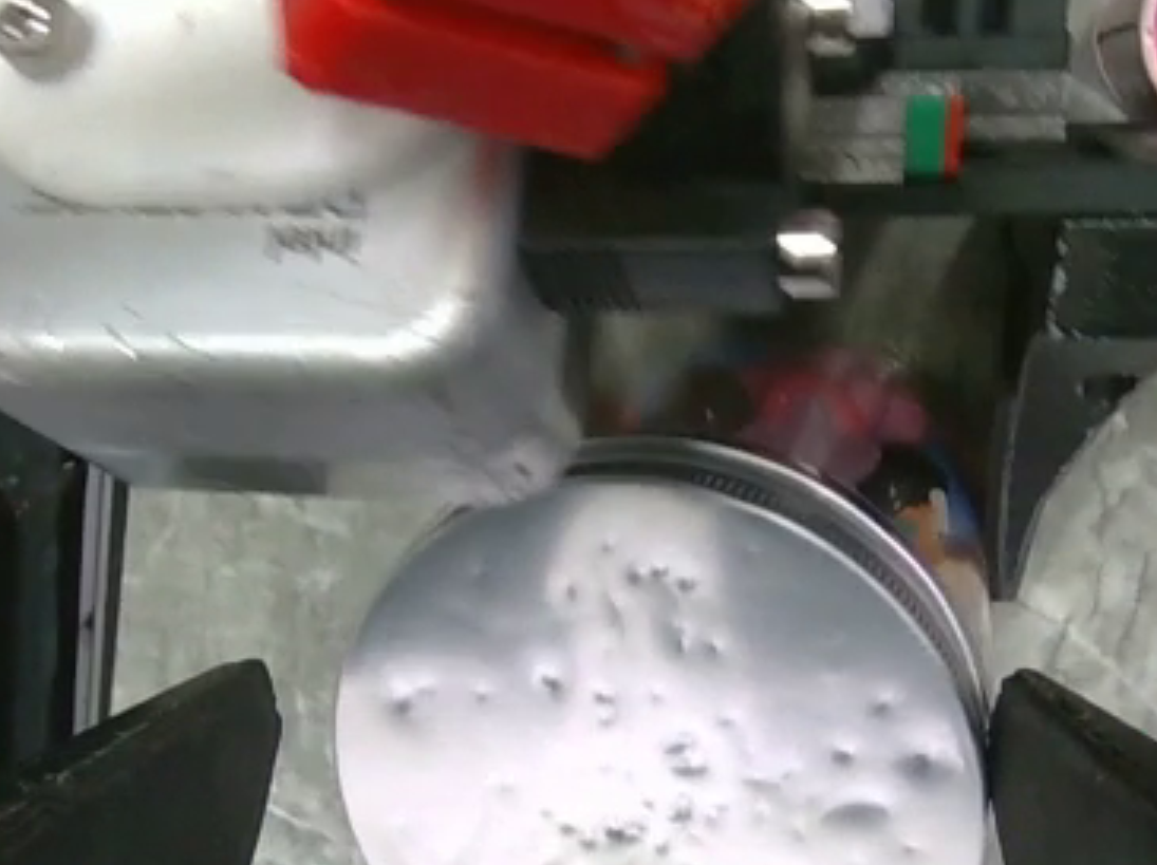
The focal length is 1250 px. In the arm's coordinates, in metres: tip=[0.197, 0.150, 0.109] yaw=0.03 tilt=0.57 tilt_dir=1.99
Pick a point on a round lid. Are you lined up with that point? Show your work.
Round lid: at (657, 708)
Where the gripper would land: (622, 696)
Error right in the image ≈ 0.004 m
Error up in the image ≈ 0.000 m
Image right, in the arm's axes = (cos(yaw), sin(yaw)) = (cos(0.03), sin(0.03)) = (1.000, 0.030)
Image up, in the arm's axes = (-sin(yaw), cos(yaw)) = (-0.030, 1.000)
Move = error right * image right + error up * image up = 0.004 * (1.000, 0.030) + 0.000 * (-0.030, 1.000) = (0.004, 0.000) m
Goal = tip + move = (0.197, 0.150) + (0.004, 0.000) = (0.201, 0.150) m
Length of the move = sqrt(0.004^2 + 0.000^2) = 0.004 m
Lined up (within 0.02 m)? 0.004 < 0.02, so yes
